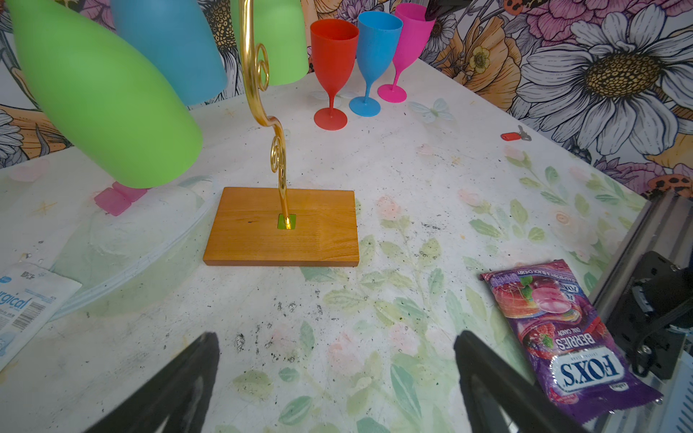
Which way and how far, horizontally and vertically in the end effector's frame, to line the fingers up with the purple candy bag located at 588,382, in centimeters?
28.4 cm to the right and 20.2 cm down
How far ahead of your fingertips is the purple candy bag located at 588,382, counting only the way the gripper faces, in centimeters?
10.1 cm
